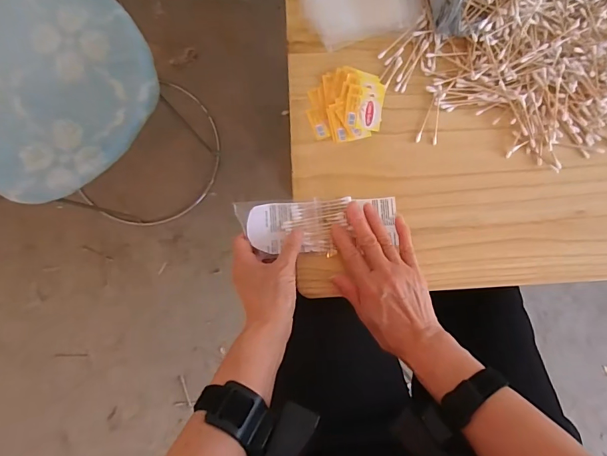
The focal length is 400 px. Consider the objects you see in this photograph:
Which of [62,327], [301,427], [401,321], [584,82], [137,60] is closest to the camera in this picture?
[301,427]

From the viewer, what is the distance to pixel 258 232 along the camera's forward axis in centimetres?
44.6

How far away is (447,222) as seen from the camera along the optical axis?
1.493ft

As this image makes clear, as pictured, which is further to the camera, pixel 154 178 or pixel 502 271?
pixel 154 178

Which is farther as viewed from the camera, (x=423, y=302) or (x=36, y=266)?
(x=36, y=266)

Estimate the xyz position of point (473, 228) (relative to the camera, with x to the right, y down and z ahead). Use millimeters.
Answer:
(197, 0, 453)

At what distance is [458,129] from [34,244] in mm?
910

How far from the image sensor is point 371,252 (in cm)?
42.1

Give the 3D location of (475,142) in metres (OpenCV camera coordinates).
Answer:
(0.204, -0.102, 0.464)

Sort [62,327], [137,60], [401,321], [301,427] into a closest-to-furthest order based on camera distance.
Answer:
1. [301,427]
2. [401,321]
3. [137,60]
4. [62,327]

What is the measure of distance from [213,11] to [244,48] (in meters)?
0.103

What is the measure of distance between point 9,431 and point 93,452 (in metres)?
0.186

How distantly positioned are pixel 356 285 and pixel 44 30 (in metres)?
0.511

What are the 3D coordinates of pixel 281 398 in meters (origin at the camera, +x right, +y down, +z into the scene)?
(-0.024, 0.191, 0.458)

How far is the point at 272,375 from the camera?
355 mm

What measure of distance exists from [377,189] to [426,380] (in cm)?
20.9

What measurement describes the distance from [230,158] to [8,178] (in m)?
0.472

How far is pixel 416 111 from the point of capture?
462 millimetres

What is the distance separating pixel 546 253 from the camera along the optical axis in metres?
0.453

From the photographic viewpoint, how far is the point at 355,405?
1.488ft

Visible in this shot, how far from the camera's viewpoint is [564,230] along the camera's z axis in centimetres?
45.5

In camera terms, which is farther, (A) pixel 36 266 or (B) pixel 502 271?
(A) pixel 36 266

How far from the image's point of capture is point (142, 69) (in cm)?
53.8
